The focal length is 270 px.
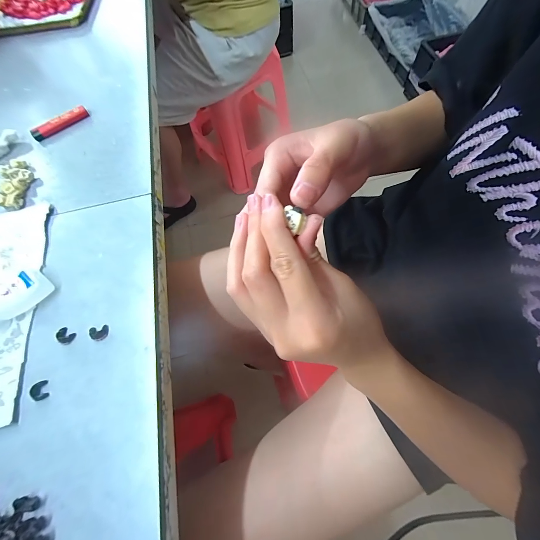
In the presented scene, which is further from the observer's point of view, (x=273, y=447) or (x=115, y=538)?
(x=273, y=447)

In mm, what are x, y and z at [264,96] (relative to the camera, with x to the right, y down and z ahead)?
(-23, -659, 1020)

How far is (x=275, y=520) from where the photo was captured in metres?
0.260

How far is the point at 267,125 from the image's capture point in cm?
114.2

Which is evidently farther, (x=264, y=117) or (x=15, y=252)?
(x=264, y=117)

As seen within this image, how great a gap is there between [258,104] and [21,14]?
0.694 meters

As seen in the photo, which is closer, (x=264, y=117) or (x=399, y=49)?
(x=264, y=117)

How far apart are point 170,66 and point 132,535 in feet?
3.276

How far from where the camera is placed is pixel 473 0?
131.3 cm

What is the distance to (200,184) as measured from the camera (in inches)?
47.03

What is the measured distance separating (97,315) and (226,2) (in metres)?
0.845

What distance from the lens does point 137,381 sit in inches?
9.36

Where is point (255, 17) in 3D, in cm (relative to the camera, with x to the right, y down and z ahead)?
(-4.0, -68.8, 73.4)

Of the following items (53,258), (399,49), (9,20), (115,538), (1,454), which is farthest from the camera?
(399,49)

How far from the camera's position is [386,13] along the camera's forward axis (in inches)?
58.15

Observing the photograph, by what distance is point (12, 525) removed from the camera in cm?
19.6

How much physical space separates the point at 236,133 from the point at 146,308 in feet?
3.371

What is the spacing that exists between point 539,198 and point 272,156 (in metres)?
0.187

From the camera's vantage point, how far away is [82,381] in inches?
9.48

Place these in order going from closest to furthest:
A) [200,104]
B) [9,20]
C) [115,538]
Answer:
[115,538]
[9,20]
[200,104]

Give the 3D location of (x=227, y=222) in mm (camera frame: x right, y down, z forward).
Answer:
(-185, -207, 1178)

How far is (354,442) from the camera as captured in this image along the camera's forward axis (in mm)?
287

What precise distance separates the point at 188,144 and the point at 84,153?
0.988m
